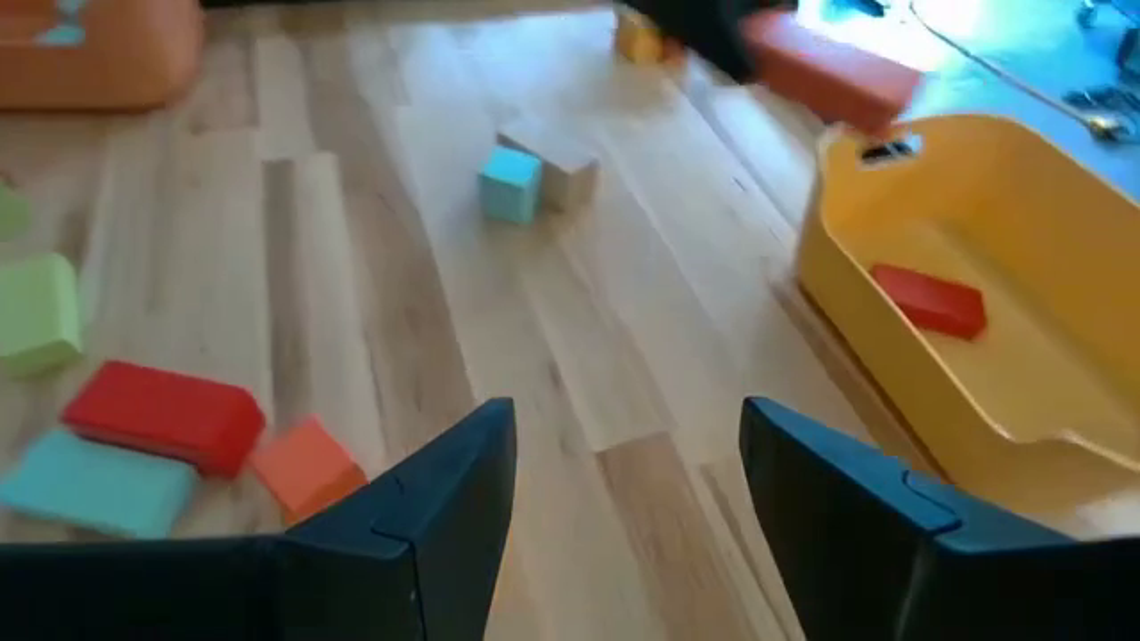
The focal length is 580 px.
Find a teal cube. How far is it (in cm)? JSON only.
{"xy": [512, 170], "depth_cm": 33.3}
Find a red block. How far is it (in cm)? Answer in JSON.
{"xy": [171, 415], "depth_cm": 22.4}
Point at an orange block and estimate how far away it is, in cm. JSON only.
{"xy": [307, 469], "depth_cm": 21.5}
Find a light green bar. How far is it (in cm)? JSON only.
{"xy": [41, 344], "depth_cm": 25.2}
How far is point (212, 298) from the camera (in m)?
0.294
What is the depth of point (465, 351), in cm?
29.0
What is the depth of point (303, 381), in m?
0.270
